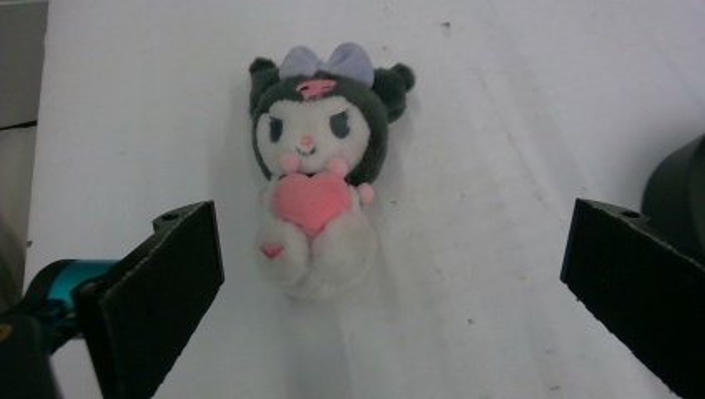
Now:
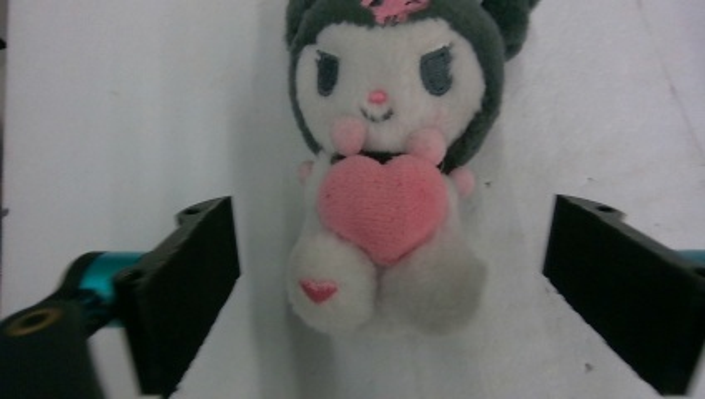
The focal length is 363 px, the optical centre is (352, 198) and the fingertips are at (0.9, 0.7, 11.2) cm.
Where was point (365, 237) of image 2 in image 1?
[299, 216]
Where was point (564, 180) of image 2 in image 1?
[445, 196]
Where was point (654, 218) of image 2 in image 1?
[505, 218]
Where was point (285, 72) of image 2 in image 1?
[249, 132]
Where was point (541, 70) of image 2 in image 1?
[425, 127]
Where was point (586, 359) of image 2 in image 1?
[468, 316]
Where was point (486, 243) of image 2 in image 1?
[395, 242]
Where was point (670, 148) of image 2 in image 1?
[512, 173]
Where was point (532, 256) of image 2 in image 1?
[427, 249]
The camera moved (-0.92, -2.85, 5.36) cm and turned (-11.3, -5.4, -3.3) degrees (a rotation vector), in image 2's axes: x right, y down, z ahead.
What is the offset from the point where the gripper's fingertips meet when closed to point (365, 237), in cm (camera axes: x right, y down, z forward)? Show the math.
Same point in image 1: (299, 216)
Lens distortion: small
Without the rotation = (299, 216) rotated by (11.3, 5.4, 3.3) degrees = (334, 142)
Shift in y = 142 - 237 = -95 px
Pixels from centre = 142 - 198 = -56 px
Depth = (focal length * move down - pixels from centre * move ahead) / shift = (363 * (-2.85) - (-56) * 5.36) / (-95) = (-1034.55 - (-300.16)) / (-95) = -734.39 / (-95) = 7.7 cm
Right of the camera = (x - centre x) * depth / focal length = (365 - 352) * 7.7 / 363 = 0.3 cm
Down from the camera = (y - centre y) * depth / focal length = (237 - 198) * 7.7 / 363 = 0.8 cm
From the fingertips = (right, down, depth) - fingertips = (0.3, 0.8, 7.7) - (0.9, 0.7, 11.2) = (-0.6, 0.1, -3.5) cm
Between the fingers? maybe
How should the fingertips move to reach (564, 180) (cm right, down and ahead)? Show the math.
Same point in image 1: (445, 196)
Lens distortion: small
Without the rotation = (445, 196) rotated by (11.3, 5.4, 3.3) degrees = (487, 129)
Shift in x = 487 - 564 = -77 px
Pixels from centre = 487 - 352 = 135 px
Depth = (focal length * move right - pixels from centre * move ahead) / shift = (363 * (-0.92) - 135 * 5.36) / (-77) = (-333.96 - 723.6) / (-77) = -1057.56 / (-77) = 13.7 cm
Right of the camera = (x - centre x) * depth / focal length = (564 - 352) * 13.7 / 363 = 8.0 cm
Down from the camera = (y - centre y) * depth / focal length = (180 - 198) * 13.7 / 363 = -0.7 cm
From the fingertips = (right, down, depth) - fingertips = (8.0, -0.7, 13.7) - (0.9, 0.7, 11.2) = (7.1, -1.4, 2.5) cm
Between the fingers? no
